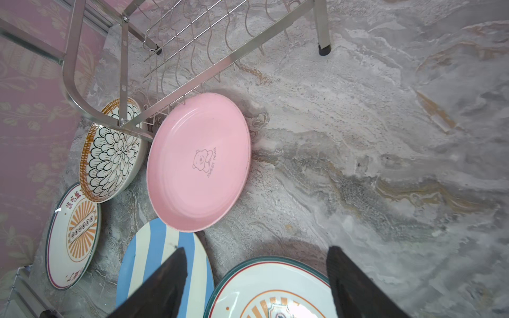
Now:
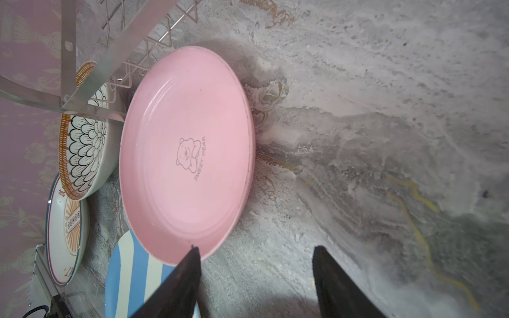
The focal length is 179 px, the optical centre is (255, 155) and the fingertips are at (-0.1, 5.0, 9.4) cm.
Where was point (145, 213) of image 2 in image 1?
[166, 205]
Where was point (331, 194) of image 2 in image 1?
[294, 174]
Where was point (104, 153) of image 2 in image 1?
[135, 161]
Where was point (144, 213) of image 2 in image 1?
[165, 204]
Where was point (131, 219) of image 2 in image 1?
[156, 208]
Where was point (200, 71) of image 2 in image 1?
[215, 107]
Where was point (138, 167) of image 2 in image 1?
[160, 172]
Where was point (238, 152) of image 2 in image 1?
[240, 155]
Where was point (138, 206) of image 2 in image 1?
[160, 199]
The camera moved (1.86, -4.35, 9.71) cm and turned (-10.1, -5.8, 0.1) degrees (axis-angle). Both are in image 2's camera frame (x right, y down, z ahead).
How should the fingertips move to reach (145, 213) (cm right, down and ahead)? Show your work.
Match in image 1: (166, 205)
Lens distortion: small
Corrected for the turn = (166, 205) rotated by (10.1, 5.8, -0.1) degrees = (190, 171)
Shift in x = 190 - 145 = 45 px
Pixels from centre = 190 - 255 = -65 px
Depth = (focal length · move right - pixels from centre · move ahead) / shift = (179 · 1.86 - (-65) · 9.71) / 45 = (332.94 - (-631.15)) / 45 = 964.09 / 45 = 21.4 cm
Right of the camera ≈ -13.2 cm
Down from the camera ≈ 6.6 cm
From the fingertips = (right, down, depth) - fingertips = (-13.2, 6.6, 21.4) - (-0.1, 5.0, 9.4) = (-13.1, 1.6, 12.0) cm
Would closing now pinch that exact spot? no
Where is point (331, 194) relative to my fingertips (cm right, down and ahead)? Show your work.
Match in image 1: (294, 174)
Lens distortion: small
Corrected for the turn = (294, 174) rotated by (10.1, 5.8, -0.1) degrees = (313, 142)
Shift in y = 142 - 194 = -52 px
Pixels from centre = 142 - 155 = -13 px
Depth = (focal length · move down - pixels from centre · move ahead) / shift = (179 · (-4.35) - (-13) · 9.71) / (-52) = (-778.65 - (-126.23)) / (-52) = -652.42 / (-52) = 12.5 cm
Right of the camera ≈ 5.3 cm
Down from the camera ≈ 2.6 cm
From the fingertips = (right, down, depth) - fingertips = (5.3, 2.6, 12.5) - (-0.1, 5.0, 9.4) = (5.4, -2.4, 3.1) cm
Would closing now pinch that exact spot? no
